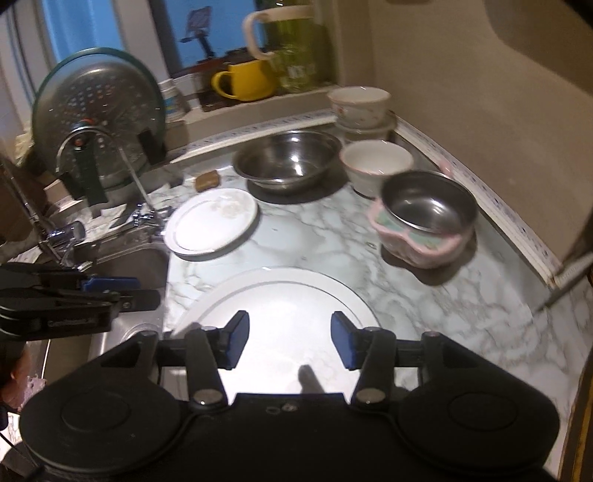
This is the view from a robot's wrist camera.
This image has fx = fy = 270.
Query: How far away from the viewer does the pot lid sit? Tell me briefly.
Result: Looks like 38.3 cm.
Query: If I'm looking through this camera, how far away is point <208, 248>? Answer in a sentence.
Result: It's about 38.4 cm away.
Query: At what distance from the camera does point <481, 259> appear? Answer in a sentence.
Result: The depth is 30.0 cm.
